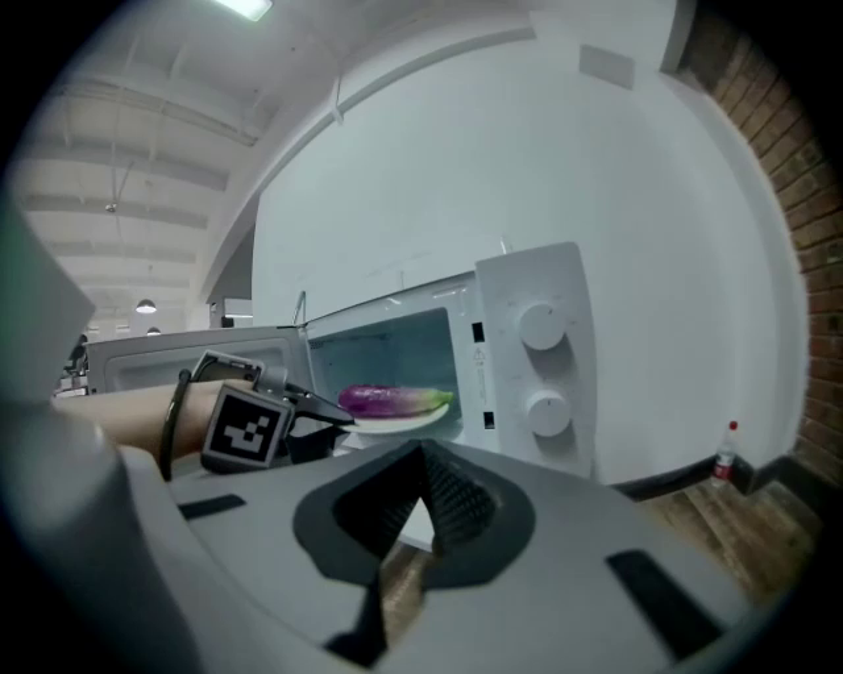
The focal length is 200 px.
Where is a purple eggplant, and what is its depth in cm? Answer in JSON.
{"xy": [364, 400], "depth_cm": 27.5}
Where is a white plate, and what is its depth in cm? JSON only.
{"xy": [373, 427], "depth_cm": 24.3}
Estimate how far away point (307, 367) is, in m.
0.342
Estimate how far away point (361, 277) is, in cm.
72.0
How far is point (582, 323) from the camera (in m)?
0.139
